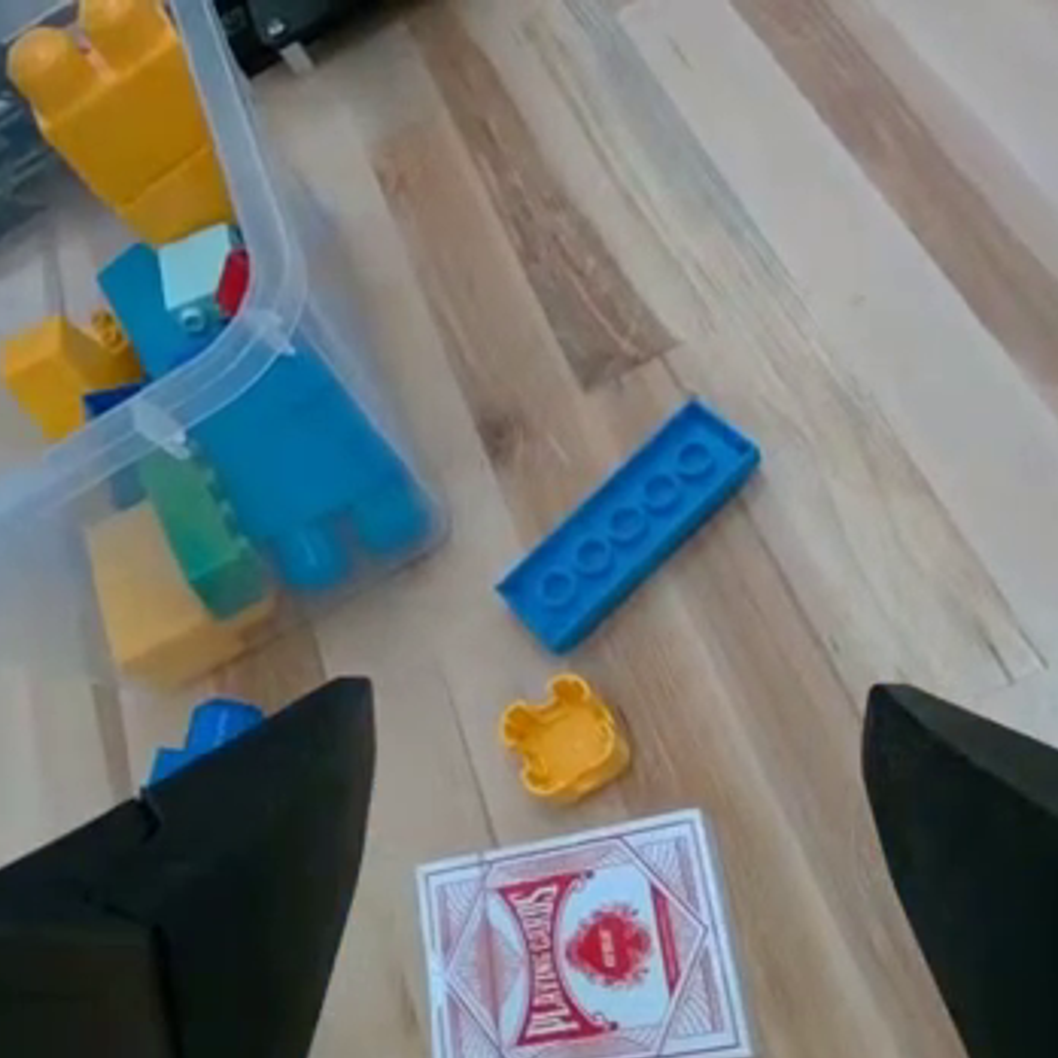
Would a person carrying the blue block seen at (x=567, y=588) over to the yellow-orange block seen at (x=59, y=366) have to move it toward the right or the left side of the photo? Format: JSON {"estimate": "left"}
Locate the small yellow block seen at (x=567, y=740) first; is the yellow-orange block seen at (x=59, y=366) on its left or right side in the image? Format: JSON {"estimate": "left"}
In the image, going from the blue block seen at (x=567, y=588) to the pink-white card, is the direction up or down? Format: JSON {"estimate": "down"}
